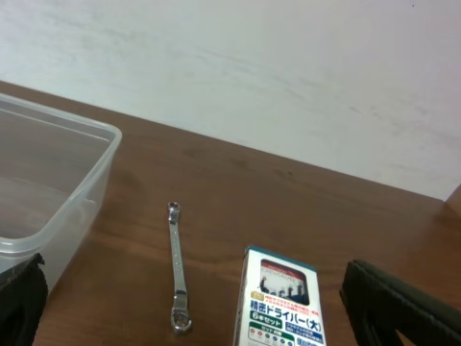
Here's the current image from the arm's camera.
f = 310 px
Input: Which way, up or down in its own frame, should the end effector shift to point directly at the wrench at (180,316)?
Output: down
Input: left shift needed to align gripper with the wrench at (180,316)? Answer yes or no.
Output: Yes.
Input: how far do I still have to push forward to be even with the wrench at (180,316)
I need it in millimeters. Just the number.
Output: 123
